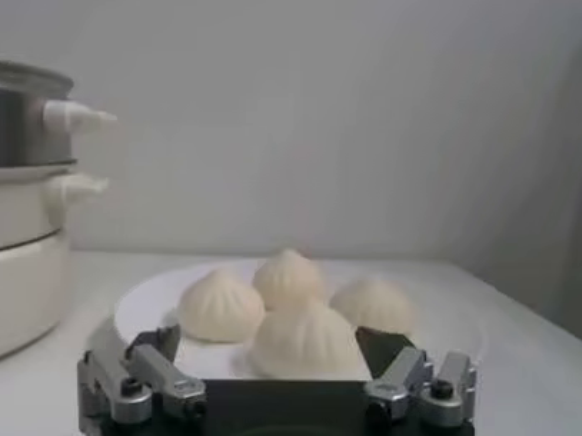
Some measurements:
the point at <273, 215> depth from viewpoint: 707 mm
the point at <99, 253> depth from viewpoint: 676 mm
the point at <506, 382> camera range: 355 mm
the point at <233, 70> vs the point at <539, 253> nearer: The point at <233, 70>
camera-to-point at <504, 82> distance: 713 mm
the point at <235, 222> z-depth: 701 mm
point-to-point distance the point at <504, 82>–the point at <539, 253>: 273 mm
